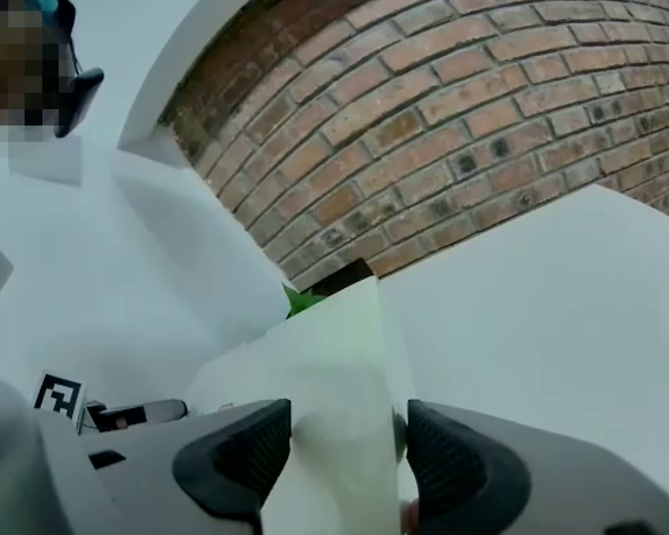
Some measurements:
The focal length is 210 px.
Checking: how far is the spot at pixel (189, 178) from my camera right now? Answer: 483 mm
What distance separates the spot at pixel (451, 190) from the camera? Answer: 397 mm
Between the spot at pixel (376, 217) and the spot at pixel (445, 167), what's the distance? Answer: 184 mm
If I'm looking through this camera, how far away is the spot at pixel (258, 167)? Answer: 468 mm
Is the distance from the camera to the spot at pixel (430, 238) greater than the distance to the spot at pixel (445, 167)? Yes or no? Answer: yes
Please report the distance between the lens and the spot at pixel (376, 217). Answer: 463 mm
